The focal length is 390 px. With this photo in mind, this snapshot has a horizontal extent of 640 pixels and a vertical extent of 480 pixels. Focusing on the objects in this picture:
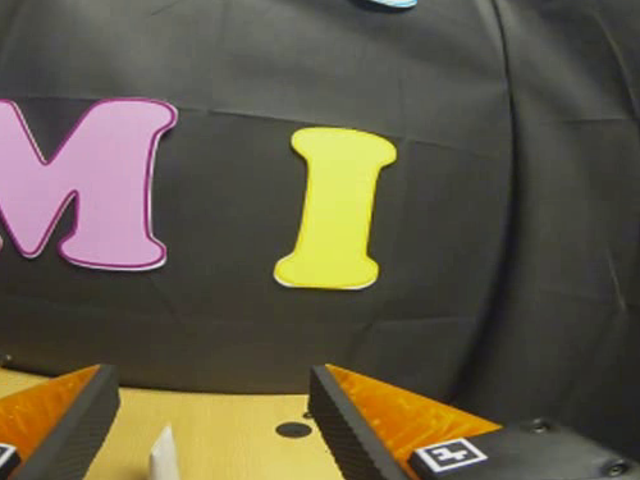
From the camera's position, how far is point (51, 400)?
0.09 m

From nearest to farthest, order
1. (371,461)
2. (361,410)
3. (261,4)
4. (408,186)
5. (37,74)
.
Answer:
(371,461) < (361,410) < (37,74) < (261,4) < (408,186)

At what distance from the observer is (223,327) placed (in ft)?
1.82

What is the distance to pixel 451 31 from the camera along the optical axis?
1.944 ft

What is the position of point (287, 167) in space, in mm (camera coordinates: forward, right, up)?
(530, -43, 114)

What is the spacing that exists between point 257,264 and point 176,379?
25.6 cm

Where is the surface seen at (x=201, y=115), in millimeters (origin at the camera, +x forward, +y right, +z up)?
(476, -150, 190)

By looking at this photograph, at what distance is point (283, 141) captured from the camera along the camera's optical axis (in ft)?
1.71

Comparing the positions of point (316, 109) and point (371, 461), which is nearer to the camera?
point (371, 461)

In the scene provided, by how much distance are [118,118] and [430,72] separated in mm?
511

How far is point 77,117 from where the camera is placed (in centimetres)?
41.7

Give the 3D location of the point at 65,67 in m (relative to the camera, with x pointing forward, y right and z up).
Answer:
(0.394, -0.328, 0.279)

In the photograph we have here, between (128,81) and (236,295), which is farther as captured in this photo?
(236,295)

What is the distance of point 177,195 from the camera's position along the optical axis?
487mm

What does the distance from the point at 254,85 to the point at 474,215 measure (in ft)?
1.48

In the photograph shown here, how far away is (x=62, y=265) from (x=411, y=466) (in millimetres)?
537

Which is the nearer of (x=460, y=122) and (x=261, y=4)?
(x=261, y=4)

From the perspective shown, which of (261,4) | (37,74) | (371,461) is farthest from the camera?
(261,4)

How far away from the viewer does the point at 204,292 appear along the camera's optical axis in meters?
0.53

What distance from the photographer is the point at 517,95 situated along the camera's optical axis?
65.3cm

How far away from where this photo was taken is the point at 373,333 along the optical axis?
64.4cm

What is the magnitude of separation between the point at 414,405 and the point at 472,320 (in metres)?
0.69

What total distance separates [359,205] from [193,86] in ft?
1.00
